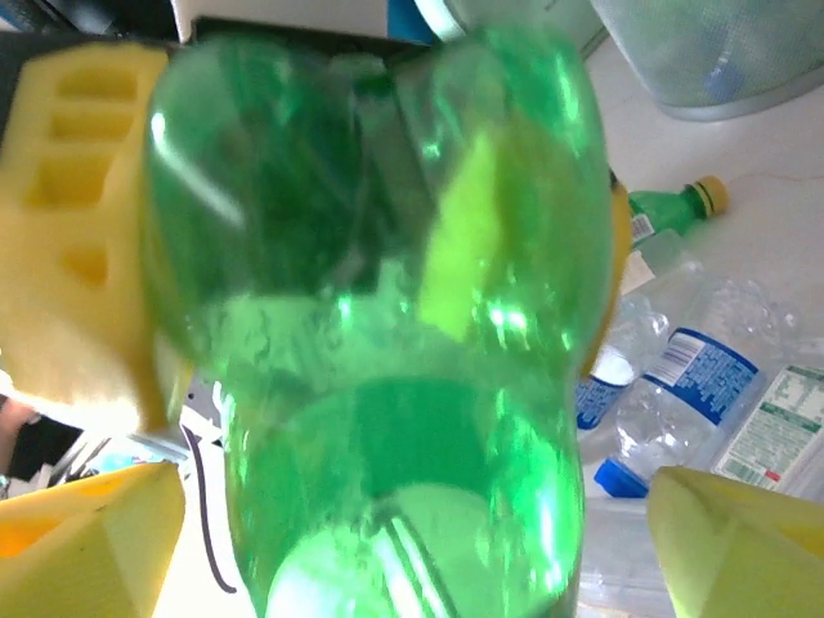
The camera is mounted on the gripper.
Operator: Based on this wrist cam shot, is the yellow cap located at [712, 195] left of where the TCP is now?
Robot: no
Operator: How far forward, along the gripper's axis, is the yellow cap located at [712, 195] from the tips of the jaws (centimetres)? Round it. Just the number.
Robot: 33
